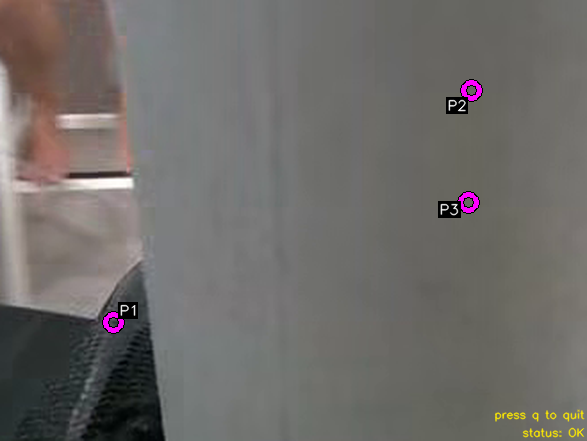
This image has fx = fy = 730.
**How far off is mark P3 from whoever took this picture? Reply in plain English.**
From where the picture was taken, mark P3 is about 0.047 m away.

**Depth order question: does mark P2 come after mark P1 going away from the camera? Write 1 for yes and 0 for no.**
0

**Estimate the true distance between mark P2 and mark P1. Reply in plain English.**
The distance of mark P2 from mark P1 is about 0.043 m.

